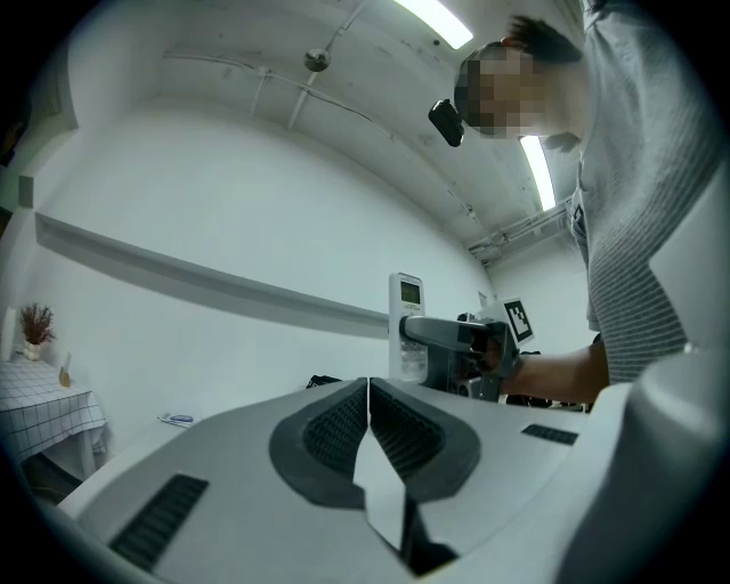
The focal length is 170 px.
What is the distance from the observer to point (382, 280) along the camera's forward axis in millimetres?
1248

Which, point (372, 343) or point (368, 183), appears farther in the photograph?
point (368, 183)

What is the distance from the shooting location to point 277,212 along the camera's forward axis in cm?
92.7

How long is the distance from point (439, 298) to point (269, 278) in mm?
1479

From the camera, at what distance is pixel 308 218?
3.423 feet

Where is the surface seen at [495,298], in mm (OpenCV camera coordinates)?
(2459, 130, 2797)

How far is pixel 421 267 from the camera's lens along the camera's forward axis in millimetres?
1600

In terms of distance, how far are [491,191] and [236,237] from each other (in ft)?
9.36

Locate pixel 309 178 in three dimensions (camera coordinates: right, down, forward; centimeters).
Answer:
(-42.5, -86.8, 115.1)

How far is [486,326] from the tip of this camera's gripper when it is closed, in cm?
15.4

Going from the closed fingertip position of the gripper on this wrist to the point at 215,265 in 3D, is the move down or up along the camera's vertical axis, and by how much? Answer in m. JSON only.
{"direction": "up", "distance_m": 0.178}

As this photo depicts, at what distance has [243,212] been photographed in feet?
2.64

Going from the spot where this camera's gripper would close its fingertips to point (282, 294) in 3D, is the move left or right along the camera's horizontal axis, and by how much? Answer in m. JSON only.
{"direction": "left", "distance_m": 0.461}

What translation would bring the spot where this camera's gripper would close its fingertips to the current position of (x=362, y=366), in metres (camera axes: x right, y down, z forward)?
(-0.027, 0.440, 0.960)

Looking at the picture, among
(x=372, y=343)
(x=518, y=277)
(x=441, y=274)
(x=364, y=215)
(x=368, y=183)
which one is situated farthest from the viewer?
(x=518, y=277)

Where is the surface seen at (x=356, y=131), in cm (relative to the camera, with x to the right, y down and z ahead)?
(-8.3, -153.1, 129.8)

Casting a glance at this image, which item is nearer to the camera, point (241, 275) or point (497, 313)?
point (497, 313)

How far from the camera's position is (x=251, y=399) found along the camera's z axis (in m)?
0.68

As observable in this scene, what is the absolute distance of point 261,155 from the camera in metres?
0.96

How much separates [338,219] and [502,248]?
315.1cm

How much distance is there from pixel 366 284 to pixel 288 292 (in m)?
0.51

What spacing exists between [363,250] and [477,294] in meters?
2.03

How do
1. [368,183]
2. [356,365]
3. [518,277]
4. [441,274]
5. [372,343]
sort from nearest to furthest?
1. [356,365]
2. [372,343]
3. [368,183]
4. [441,274]
5. [518,277]

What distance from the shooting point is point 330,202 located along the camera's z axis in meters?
1.19

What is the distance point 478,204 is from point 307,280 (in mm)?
2582

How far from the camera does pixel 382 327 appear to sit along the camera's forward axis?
1.26 meters

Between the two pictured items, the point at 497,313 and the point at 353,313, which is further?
the point at 353,313
